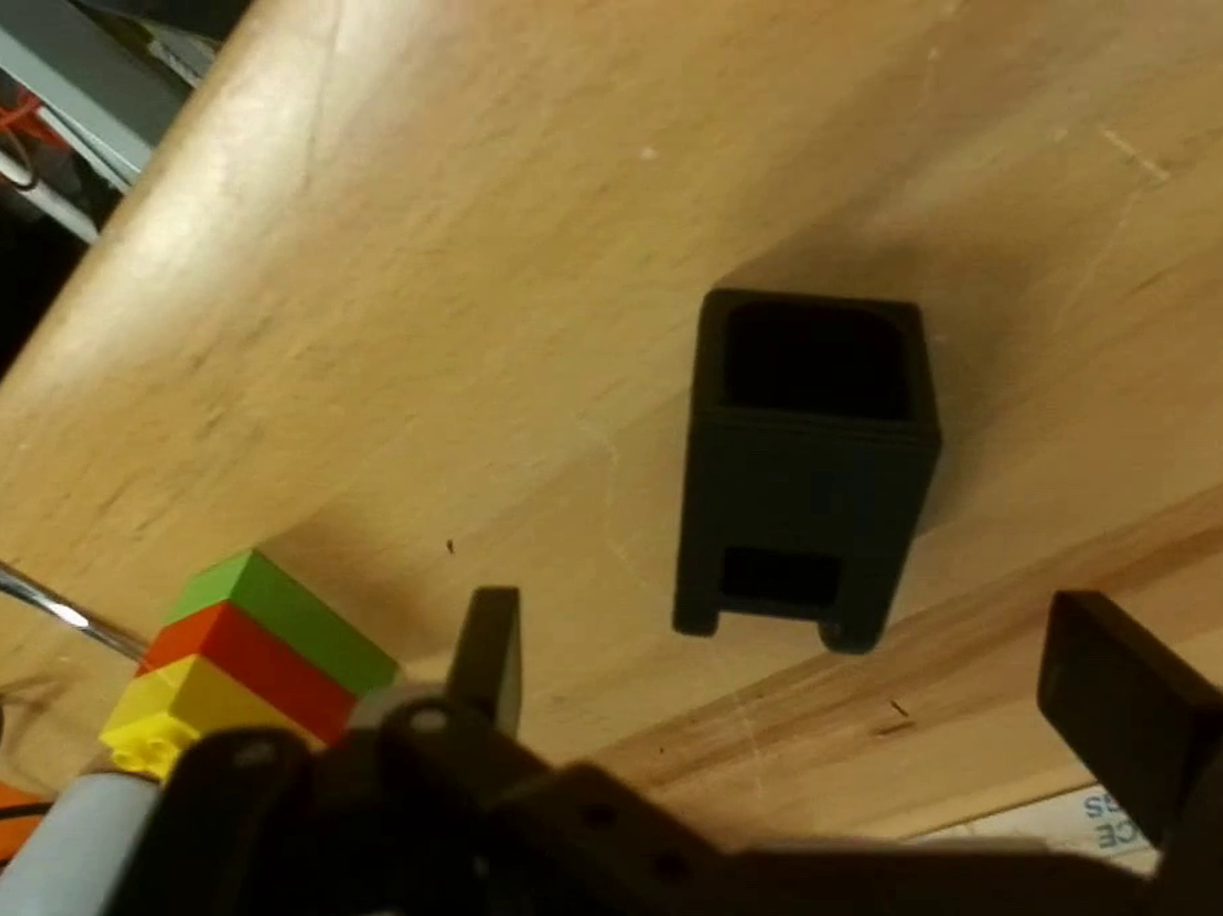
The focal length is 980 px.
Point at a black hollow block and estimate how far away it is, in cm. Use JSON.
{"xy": [813, 439], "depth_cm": 17.3}
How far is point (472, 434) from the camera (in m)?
0.24
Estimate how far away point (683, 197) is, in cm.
19.2
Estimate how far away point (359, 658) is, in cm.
30.7
